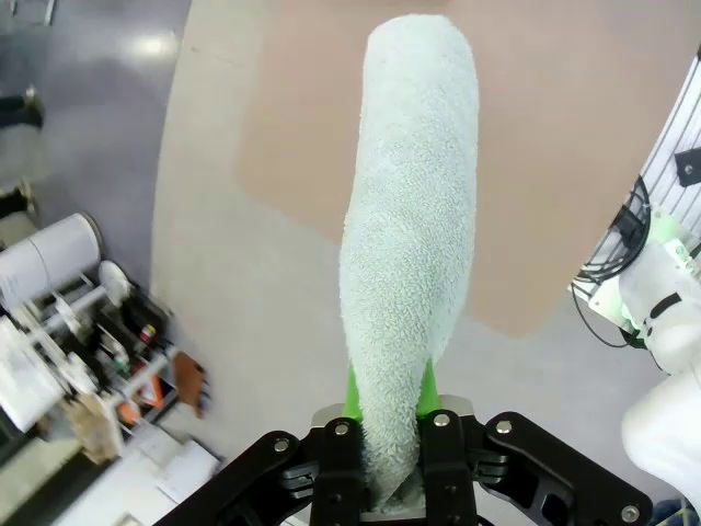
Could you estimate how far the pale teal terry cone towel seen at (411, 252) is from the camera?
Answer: 0.14 metres or so.
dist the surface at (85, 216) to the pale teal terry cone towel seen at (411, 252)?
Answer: Close to 3.06 metres.
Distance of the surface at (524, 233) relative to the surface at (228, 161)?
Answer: Around 1.53 metres, point to point.
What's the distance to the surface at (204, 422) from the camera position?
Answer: It's roughly 2.98 metres from the lens.
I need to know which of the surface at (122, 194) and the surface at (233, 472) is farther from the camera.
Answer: The more distant is the surface at (122, 194).
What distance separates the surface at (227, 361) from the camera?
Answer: Estimated at 2.44 metres.
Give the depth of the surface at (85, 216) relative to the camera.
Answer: The surface at (85, 216) sits about 2.46 metres away.
